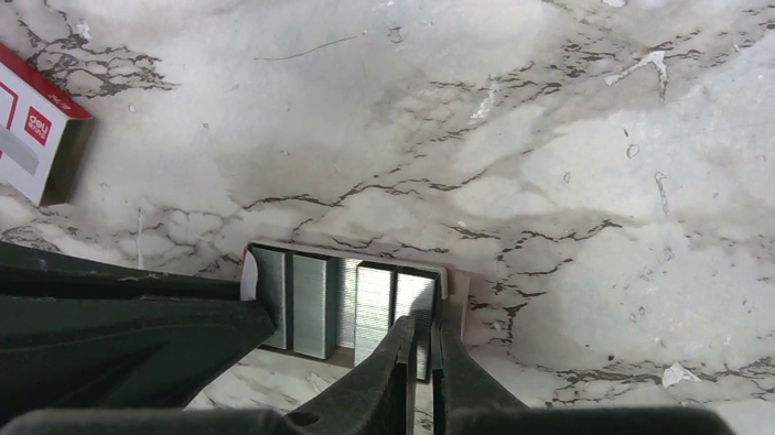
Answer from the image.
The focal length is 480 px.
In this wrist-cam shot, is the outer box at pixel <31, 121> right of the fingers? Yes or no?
no
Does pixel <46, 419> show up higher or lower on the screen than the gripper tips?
Pixel <46, 419> is lower in the image.
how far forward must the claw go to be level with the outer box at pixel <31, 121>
6.3 cm or so.
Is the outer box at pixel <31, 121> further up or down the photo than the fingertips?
The outer box at pixel <31, 121> is further up in the photo.
